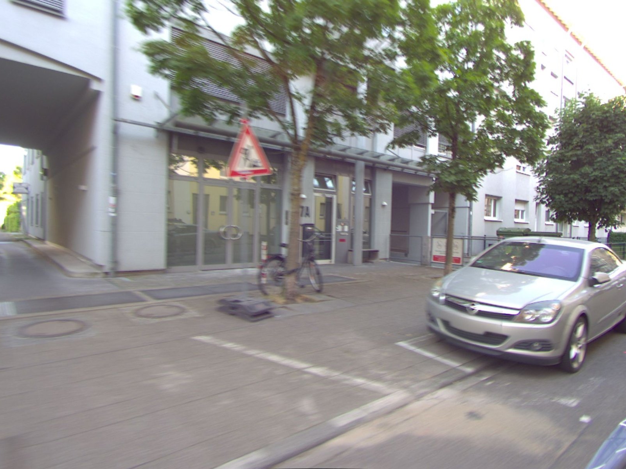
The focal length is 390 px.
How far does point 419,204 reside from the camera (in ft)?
56.8

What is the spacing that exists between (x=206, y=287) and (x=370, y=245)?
7838 mm

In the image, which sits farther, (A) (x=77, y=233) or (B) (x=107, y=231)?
(A) (x=77, y=233)

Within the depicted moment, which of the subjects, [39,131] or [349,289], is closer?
[349,289]

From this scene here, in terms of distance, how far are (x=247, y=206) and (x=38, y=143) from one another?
11.8 metres

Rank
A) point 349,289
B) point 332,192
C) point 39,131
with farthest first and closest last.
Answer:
point 39,131
point 332,192
point 349,289

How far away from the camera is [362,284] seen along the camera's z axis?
864 cm

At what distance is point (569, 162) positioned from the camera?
1615cm

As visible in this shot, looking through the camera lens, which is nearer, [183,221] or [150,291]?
[150,291]

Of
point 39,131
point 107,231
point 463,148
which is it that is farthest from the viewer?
point 39,131

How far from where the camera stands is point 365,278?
9.57 meters

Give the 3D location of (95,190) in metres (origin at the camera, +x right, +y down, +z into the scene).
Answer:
(-5.11, -0.98, 9.22)

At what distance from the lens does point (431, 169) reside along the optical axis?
30.2ft

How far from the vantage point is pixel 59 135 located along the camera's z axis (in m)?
14.0

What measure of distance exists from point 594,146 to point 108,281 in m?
17.7

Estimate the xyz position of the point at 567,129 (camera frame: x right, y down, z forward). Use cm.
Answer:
(1150, -456, 1726)

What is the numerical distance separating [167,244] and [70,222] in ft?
16.0

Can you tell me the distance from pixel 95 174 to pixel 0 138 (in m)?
10.5

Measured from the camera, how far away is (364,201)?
15424 millimetres

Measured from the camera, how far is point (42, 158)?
753 inches

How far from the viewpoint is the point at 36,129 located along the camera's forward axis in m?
14.2

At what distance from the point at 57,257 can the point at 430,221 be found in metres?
16.6

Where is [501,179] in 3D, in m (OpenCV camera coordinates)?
(10.18, -2.84, 20.71)
